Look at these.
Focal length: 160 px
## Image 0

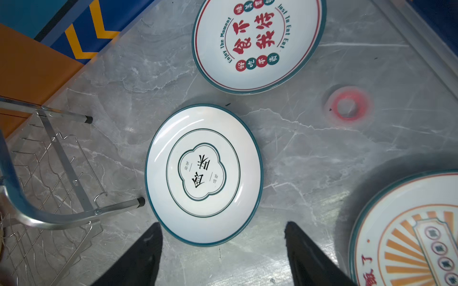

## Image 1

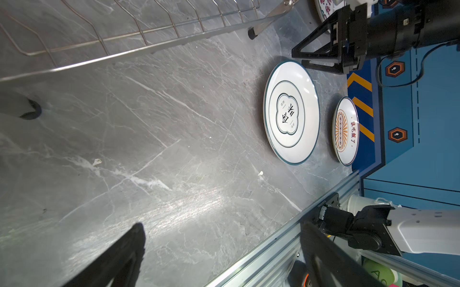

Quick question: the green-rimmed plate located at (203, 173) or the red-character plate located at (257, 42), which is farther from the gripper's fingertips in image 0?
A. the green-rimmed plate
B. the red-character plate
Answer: B
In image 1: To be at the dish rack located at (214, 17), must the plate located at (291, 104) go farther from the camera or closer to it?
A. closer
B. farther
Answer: A
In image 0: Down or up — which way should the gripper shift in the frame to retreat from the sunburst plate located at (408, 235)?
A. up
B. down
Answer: A
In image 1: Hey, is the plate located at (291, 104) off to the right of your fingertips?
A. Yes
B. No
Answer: A
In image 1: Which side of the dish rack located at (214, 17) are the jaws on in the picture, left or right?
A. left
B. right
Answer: B
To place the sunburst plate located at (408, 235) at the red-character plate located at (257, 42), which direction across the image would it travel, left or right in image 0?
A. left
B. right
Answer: A
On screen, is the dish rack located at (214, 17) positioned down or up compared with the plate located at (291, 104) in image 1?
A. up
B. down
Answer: A
